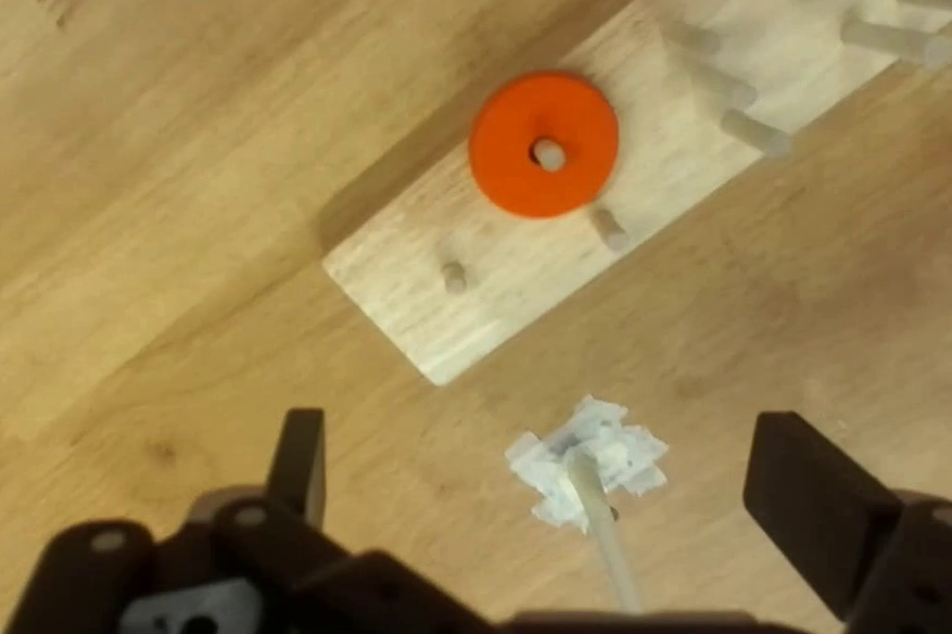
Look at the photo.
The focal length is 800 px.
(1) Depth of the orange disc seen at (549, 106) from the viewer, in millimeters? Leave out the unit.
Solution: 199
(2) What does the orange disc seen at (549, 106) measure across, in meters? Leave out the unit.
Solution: 0.037
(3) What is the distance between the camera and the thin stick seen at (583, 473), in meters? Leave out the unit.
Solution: 0.263
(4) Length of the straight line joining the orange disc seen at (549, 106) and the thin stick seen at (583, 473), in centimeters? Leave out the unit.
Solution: 12.3
